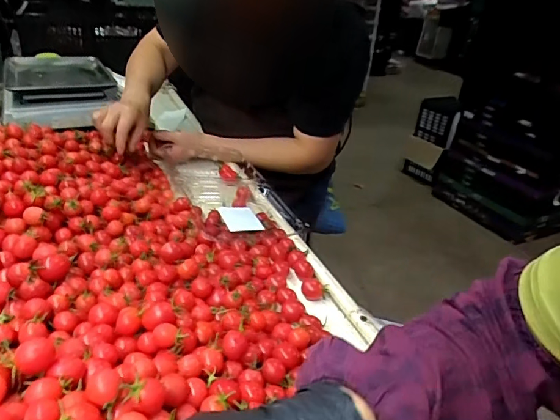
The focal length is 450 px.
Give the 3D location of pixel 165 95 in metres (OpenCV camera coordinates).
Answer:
(-0.401, -0.400, 1.549)

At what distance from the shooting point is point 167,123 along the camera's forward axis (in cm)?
138.7

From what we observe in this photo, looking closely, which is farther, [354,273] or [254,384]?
[354,273]

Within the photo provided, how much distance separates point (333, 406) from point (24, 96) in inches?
40.23

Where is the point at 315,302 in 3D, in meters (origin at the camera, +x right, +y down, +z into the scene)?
(0.049, 0.128, 0.630)

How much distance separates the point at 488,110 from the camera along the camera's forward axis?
8.756 feet

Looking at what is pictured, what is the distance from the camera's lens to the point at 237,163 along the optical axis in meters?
0.983

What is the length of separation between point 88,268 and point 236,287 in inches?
7.81

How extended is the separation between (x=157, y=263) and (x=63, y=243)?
0.125m

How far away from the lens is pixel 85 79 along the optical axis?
1184mm

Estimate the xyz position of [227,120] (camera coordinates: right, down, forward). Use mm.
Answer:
(-126, -215, 1069)

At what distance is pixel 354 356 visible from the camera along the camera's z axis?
272 millimetres

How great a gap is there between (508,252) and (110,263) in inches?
102.20

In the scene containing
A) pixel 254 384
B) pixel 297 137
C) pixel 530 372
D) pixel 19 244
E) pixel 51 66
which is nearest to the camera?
pixel 530 372

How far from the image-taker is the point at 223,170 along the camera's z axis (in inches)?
37.12

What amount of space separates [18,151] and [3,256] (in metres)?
0.227

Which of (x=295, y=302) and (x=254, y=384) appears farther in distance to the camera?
(x=295, y=302)

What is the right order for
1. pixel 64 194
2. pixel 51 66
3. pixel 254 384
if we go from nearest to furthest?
pixel 254 384 < pixel 64 194 < pixel 51 66

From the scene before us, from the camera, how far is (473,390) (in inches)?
11.20

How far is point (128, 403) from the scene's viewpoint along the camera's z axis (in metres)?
0.319

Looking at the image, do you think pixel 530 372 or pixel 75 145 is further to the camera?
pixel 75 145

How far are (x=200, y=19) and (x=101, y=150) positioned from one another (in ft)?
1.544

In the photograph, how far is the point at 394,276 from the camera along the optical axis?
2263mm
